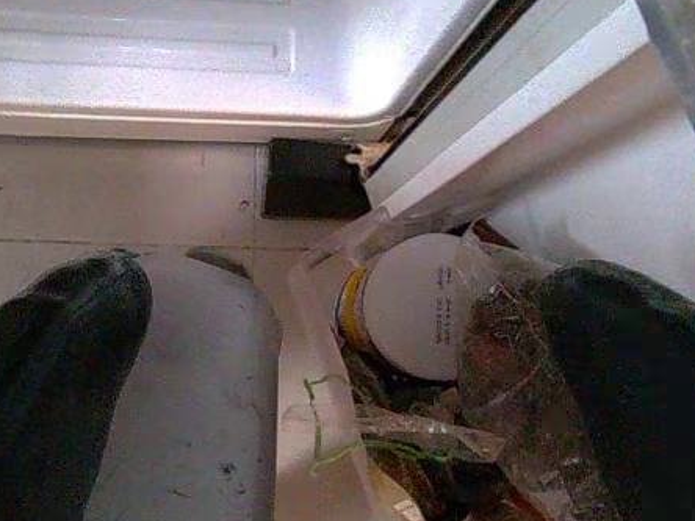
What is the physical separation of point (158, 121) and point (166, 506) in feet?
1.131

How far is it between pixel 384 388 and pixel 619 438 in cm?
22.3

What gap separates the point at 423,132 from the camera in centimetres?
32.4

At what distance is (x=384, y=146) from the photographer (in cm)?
44.7

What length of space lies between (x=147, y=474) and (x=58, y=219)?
1.323 feet

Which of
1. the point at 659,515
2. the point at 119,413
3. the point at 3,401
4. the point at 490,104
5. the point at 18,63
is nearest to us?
the point at 3,401

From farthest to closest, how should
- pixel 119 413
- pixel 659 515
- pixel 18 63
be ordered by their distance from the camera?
pixel 18 63 > pixel 119 413 > pixel 659 515

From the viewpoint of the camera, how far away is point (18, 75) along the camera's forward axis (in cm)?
35.7

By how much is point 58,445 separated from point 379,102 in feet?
1.178

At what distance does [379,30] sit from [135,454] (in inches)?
13.22

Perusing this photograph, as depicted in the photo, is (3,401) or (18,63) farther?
(18,63)

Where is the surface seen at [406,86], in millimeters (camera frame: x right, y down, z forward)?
(34, -102, 371)

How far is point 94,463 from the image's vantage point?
8.3cm

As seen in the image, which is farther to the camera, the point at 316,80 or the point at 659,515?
the point at 316,80

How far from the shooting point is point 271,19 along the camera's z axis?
396 mm

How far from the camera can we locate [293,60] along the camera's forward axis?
0.399 meters

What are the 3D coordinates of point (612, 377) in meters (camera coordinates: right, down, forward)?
(0.035, 0.015, 0.088)

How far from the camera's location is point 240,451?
10.8 centimetres

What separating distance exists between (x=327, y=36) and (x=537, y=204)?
0.177 m

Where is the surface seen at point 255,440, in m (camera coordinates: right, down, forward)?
(-0.016, 0.032, 0.113)

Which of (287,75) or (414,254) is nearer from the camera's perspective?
(414,254)

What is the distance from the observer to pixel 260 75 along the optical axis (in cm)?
38.9

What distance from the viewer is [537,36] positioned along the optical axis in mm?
207
